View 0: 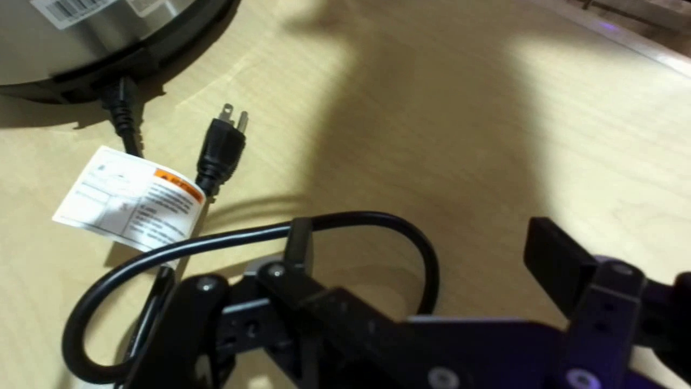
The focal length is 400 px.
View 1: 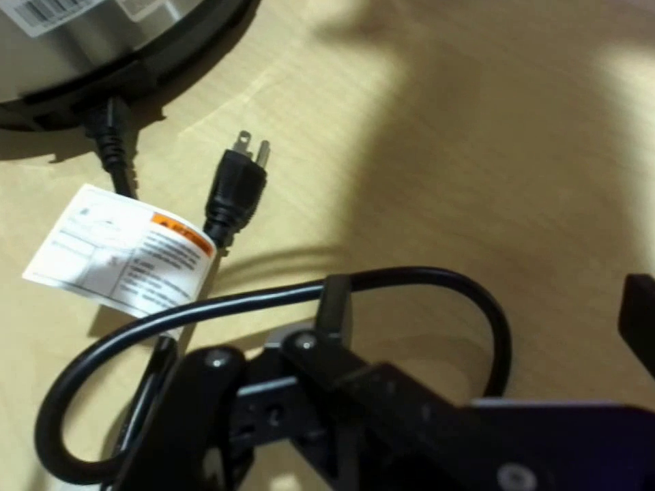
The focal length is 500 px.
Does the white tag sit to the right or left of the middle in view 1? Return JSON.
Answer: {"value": "left"}
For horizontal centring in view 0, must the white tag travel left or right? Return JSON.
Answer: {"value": "right"}
